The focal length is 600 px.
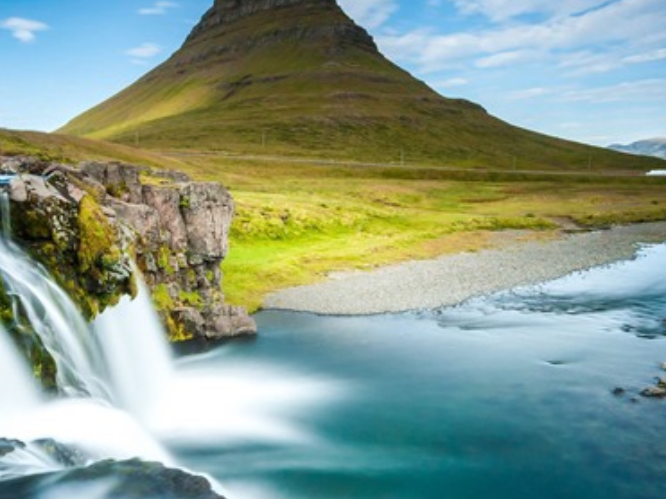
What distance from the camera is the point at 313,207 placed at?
69.1 meters

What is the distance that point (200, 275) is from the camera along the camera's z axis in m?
31.8

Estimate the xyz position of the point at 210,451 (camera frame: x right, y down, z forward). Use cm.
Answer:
(-366, 607, 1742)

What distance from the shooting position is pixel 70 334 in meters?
18.6

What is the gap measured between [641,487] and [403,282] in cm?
2787

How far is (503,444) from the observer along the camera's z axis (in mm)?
18697

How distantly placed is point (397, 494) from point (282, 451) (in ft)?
13.1

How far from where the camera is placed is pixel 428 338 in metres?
30.7

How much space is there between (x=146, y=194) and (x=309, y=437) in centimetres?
1701

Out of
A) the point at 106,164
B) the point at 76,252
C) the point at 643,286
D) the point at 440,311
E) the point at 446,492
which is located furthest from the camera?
the point at 643,286

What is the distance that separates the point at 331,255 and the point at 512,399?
2947cm

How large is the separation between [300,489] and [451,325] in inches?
760

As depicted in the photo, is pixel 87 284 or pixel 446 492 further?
pixel 87 284

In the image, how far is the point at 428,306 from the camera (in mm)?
37464

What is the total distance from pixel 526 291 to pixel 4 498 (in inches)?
1506

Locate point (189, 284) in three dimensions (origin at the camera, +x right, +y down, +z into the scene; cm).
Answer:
(-763, 187, 3118)

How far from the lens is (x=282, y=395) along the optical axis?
74.0 feet

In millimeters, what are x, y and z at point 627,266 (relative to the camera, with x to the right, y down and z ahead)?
(23988, 1612, 53661)

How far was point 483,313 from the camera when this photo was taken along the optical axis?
3630cm

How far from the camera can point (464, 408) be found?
21.7 metres

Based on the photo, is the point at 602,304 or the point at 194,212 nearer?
the point at 194,212

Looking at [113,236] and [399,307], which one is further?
[399,307]

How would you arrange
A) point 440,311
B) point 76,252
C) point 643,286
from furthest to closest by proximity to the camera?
point 643,286
point 440,311
point 76,252
